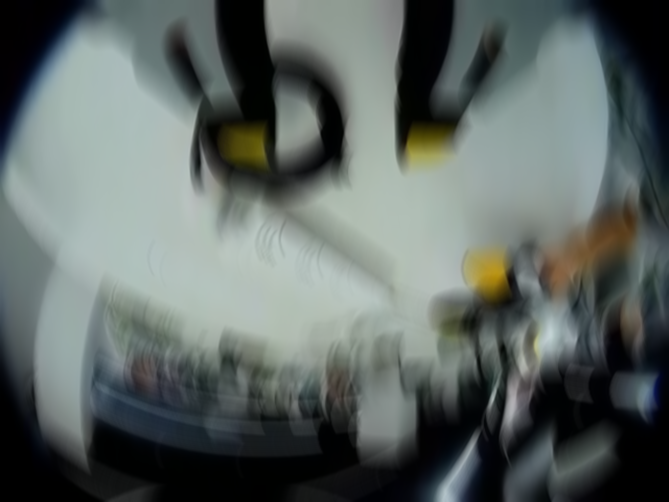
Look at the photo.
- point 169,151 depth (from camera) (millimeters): 129
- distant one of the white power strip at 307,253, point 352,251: point 352,251
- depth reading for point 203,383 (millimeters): 3458
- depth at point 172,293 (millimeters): 378
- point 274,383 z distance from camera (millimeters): 3649
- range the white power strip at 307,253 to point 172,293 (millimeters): 382
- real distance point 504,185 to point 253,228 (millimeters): 230
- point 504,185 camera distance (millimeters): 155
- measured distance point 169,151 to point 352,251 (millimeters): 207
